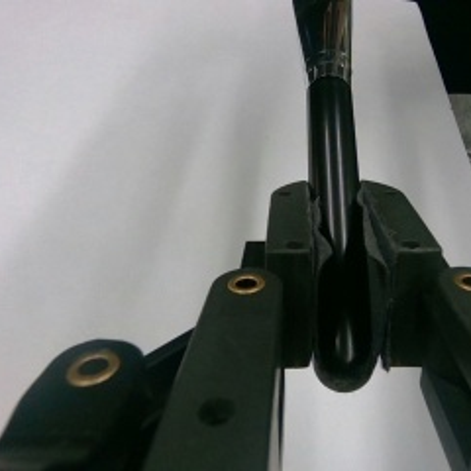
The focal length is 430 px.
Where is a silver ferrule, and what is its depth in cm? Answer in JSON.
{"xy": [328, 30], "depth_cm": 12.6}
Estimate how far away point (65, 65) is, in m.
0.32
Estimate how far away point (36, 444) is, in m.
0.05
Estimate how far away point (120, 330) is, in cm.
17.3
